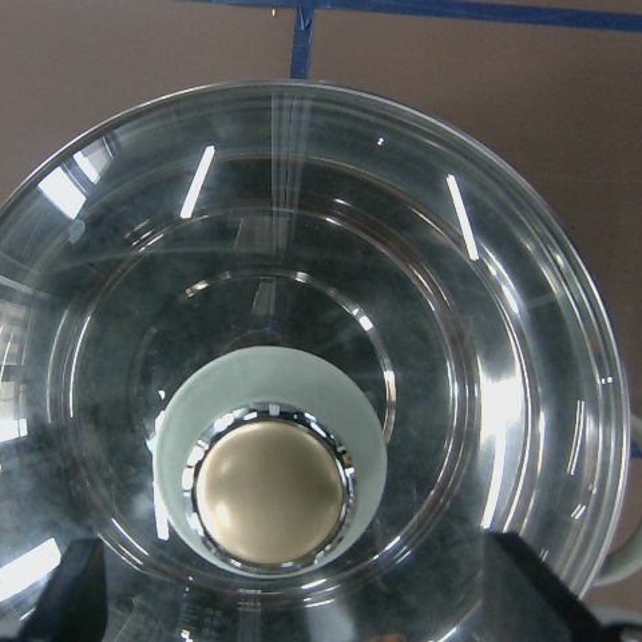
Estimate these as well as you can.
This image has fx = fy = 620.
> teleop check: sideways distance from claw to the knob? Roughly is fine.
Left by 5 mm.
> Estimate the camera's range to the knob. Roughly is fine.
Roughly 148 mm.
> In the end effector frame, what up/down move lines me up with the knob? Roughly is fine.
Up by 18 mm.
